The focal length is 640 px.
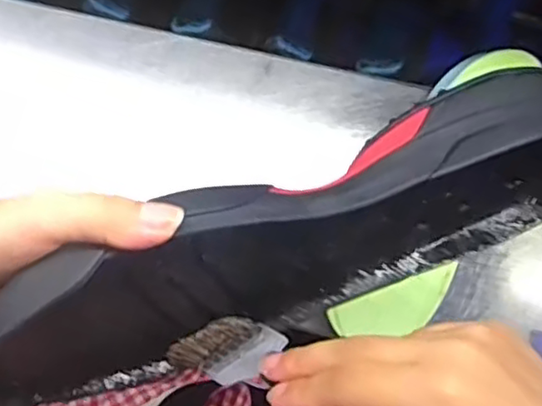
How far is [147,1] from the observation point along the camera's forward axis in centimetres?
67.5

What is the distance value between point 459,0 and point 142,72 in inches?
14.20

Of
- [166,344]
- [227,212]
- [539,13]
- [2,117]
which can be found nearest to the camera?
[227,212]

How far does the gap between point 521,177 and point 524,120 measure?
0.06m

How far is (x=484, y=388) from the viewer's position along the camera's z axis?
0.23m

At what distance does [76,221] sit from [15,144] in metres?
0.39

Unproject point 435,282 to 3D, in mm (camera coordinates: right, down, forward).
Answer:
(130, 66, 551)

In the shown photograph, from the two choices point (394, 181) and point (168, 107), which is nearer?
point (394, 181)

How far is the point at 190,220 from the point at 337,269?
0.360ft

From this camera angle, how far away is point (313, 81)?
597 mm

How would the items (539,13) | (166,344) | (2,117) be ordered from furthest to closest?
(539,13), (2,117), (166,344)

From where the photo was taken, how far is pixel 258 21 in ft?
2.41

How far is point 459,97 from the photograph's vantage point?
298 millimetres

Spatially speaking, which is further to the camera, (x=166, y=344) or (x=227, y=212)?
(x=166, y=344)

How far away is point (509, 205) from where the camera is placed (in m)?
0.35

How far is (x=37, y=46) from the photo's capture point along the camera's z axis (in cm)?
57.6

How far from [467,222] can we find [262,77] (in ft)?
0.95

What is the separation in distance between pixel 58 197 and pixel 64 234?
15 millimetres

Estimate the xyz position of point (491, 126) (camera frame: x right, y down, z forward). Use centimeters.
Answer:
(9.1, -3.2, 29.0)

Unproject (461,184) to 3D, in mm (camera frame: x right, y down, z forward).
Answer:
(90, -9, 330)

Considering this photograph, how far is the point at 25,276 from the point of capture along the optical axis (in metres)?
0.23

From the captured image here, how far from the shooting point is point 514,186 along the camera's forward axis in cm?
34.9

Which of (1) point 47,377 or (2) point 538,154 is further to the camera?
(2) point 538,154
